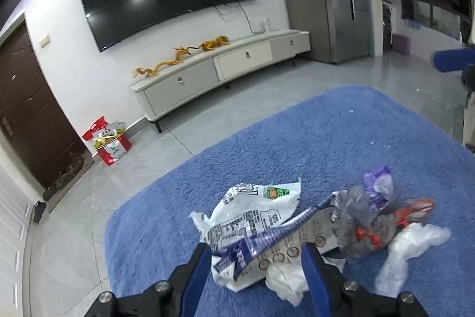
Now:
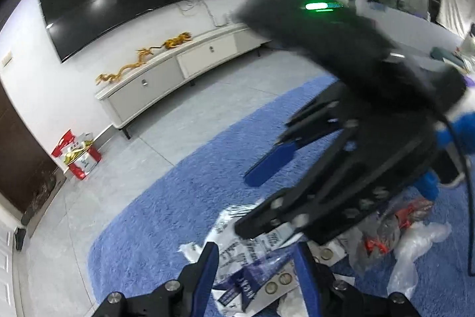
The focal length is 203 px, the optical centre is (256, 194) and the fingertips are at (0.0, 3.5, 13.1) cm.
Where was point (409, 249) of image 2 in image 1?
[403, 246]
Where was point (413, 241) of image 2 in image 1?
[409, 240]
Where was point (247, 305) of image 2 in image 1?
[239, 273]
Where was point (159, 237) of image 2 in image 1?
[175, 211]
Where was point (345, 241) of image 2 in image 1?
[338, 230]
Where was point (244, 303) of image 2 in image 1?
[236, 272]
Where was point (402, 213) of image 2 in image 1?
[400, 212]
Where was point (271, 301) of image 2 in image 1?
[262, 276]
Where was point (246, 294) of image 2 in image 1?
[240, 264]
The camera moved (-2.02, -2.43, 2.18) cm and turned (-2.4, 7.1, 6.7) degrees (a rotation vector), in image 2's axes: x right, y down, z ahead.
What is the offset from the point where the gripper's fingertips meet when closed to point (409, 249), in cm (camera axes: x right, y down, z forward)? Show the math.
In image 1: (403, 246)
Lens distortion: too large to triangulate
Depth by eye ≈ 14.0 cm
Right of the camera ≈ 13.7 cm
Down from the camera ≈ 5.0 cm
From the fingertips = (right, down, depth) - fingertips = (13.7, 5.0, 14.0) - (0.0, 3.5, 13.1) = (13.7, 1.5, 0.9) cm
Between the fingers? no
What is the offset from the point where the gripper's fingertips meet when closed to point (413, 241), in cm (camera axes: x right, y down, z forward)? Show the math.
In image 1: (409, 240)
Lens distortion: too large to triangulate
Depth by eye ≈ 14.0 cm
Right of the camera ≈ 14.2 cm
Down from the camera ≈ 4.3 cm
From the fingertips = (right, down, depth) - fingertips = (14.2, 4.3, 14.0) - (0.0, 3.5, 13.1) = (14.2, 0.8, 0.9) cm
Between the fingers? no
